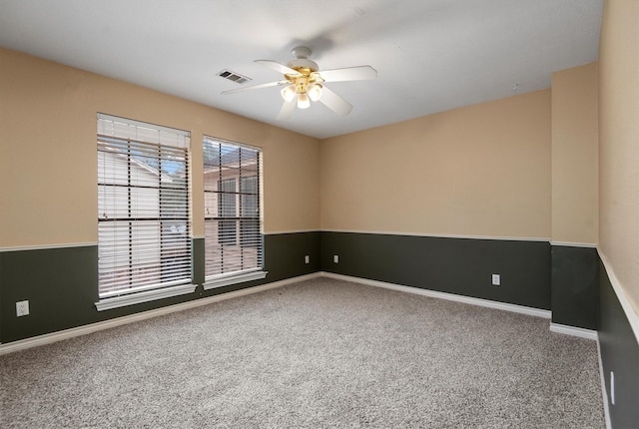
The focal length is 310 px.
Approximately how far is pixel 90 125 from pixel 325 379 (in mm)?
3233

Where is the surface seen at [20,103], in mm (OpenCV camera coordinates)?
(-2589, -964, 2645)

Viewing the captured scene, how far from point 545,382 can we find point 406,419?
3.65ft

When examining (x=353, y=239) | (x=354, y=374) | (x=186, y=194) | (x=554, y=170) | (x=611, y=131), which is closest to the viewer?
(x=611, y=131)

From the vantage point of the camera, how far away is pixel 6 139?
8.45 ft

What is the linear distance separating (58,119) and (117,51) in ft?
2.93

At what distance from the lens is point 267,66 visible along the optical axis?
222 centimetres

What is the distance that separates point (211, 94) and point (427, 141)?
116 inches

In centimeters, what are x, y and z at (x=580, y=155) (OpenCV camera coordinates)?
(243, -55, 284)

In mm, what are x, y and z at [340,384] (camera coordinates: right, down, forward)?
(147, 1165, 2090)

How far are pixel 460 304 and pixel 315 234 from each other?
2.67 m

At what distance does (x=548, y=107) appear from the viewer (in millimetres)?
3406

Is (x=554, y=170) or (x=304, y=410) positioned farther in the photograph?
(x=554, y=170)

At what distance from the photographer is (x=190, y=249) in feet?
12.6

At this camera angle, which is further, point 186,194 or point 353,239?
point 353,239

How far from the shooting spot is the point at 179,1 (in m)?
2.02

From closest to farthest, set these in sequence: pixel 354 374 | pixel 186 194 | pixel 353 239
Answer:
pixel 354 374, pixel 186 194, pixel 353 239

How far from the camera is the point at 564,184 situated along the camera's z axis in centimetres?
293

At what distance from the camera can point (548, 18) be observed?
2.19 m

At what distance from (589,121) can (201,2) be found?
3.41m

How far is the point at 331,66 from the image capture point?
293 centimetres

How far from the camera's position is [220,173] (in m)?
4.20

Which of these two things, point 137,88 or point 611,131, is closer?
point 611,131
